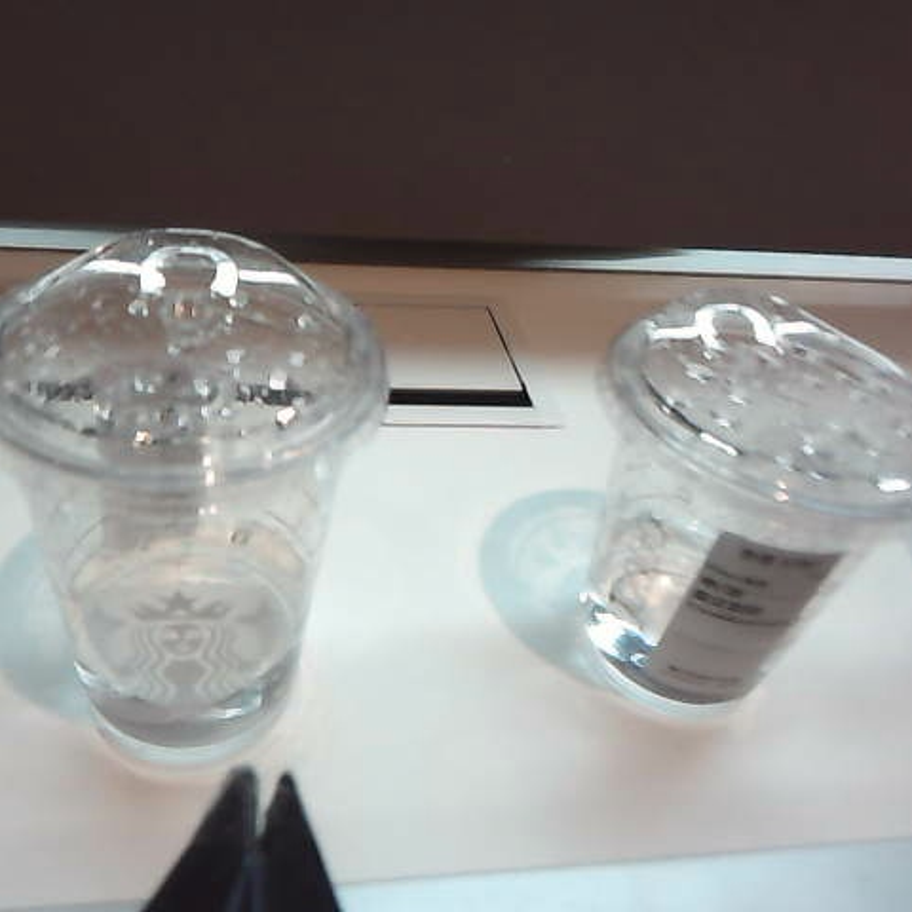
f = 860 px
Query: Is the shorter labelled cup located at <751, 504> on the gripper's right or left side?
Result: right
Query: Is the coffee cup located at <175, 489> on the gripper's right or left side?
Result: left
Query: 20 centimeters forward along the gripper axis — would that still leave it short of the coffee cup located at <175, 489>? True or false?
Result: False.
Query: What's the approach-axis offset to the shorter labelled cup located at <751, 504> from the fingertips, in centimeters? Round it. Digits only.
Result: 12
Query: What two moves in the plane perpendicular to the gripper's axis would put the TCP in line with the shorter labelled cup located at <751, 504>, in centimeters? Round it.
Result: 11 right; 4 down
